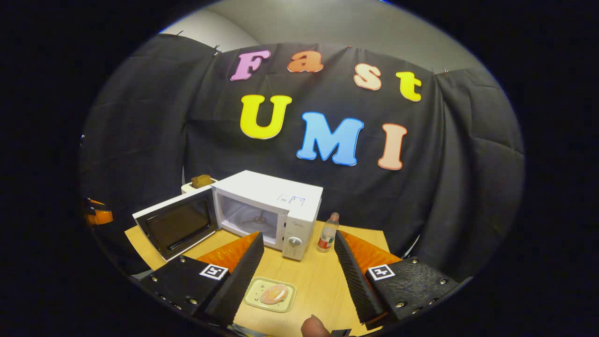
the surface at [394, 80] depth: 0.636 m.
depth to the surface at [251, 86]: 0.763 m.
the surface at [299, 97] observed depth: 0.745 m.
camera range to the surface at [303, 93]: 0.738 m.
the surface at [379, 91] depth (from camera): 0.672 m.
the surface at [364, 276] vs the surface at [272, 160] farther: The surface at [272, 160].
